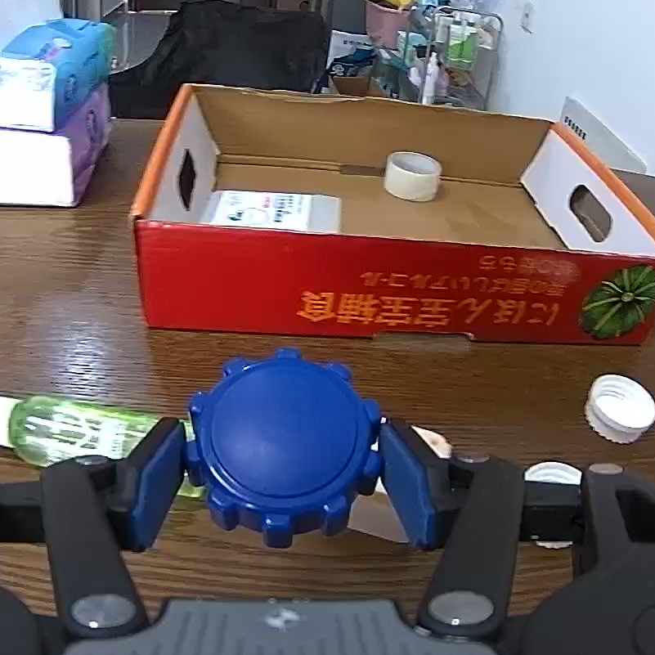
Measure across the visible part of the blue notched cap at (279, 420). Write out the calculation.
True span ≈ 4.3 cm
Edges: (266, 357), (304, 533)
Apparent span = sqrt((304 - 266)^2 + (533 - 357)^2) = 180 px
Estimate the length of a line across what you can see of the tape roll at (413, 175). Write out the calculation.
True span ≈ 4.7 cm
Edges: (384, 171), (440, 182)
Apparent span = sqrt((440 - 384)^2 + (182 - 171)^2) = 57 px
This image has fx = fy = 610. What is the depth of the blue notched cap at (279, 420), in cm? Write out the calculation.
Depth = focal length * true span / apparent span = 610 * 4.3 / 180 = 14.6 cm
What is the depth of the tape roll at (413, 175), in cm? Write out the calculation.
Depth = focal length * true span / apparent span = 610 * 4.7 / 57 = 50.3 cm
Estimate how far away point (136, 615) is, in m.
0.059
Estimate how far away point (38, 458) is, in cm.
24.2
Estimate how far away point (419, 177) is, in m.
0.480
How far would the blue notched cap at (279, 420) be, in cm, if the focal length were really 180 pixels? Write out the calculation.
Depth = focal length * true span / apparent span = 180 * 4.3 / 180 = 4.3 cm
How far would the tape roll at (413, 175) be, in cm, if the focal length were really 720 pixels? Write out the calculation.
Depth = focal length * true span / apparent span = 720 * 4.7 / 57 = 59.4 cm
